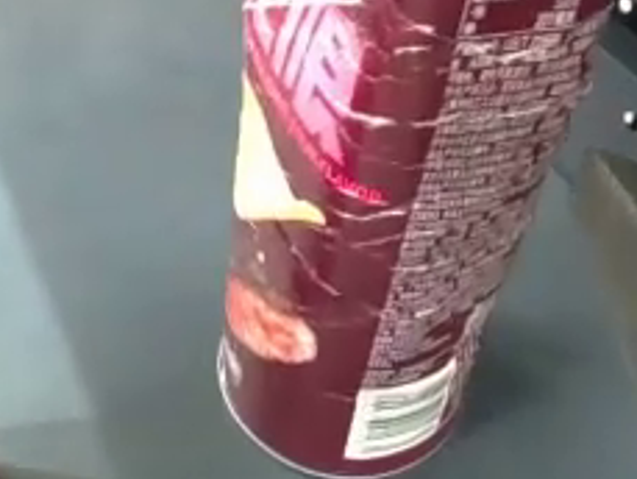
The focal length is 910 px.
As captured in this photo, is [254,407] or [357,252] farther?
[254,407]

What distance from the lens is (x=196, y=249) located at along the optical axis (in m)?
0.296

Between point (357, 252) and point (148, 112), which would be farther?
point (148, 112)

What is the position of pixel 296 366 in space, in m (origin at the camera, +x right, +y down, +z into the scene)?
(-0.006, 0.028, 0.204)

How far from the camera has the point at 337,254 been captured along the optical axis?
0.170 meters

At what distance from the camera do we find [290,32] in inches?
5.67

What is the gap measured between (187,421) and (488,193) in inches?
5.07

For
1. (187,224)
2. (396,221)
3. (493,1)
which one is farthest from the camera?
(187,224)

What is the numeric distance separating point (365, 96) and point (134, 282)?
6.41 inches

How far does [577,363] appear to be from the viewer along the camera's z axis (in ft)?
0.901

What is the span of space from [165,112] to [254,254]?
16.2cm

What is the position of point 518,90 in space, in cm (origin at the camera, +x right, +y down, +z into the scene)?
(2.8, -2.2, 14.0)

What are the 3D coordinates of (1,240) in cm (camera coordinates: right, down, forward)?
(-10.6, 0.1, 29.1)

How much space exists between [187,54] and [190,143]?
0.174ft

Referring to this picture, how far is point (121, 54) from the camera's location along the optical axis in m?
0.361

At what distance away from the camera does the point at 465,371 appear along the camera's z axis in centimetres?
22.3

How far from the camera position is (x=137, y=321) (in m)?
0.275

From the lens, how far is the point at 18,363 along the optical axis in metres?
0.260

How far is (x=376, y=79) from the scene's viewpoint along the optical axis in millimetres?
137

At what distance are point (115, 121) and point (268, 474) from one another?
15.3cm

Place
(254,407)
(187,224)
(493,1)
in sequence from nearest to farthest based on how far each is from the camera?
(493,1)
(254,407)
(187,224)

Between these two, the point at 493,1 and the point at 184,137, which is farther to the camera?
the point at 184,137
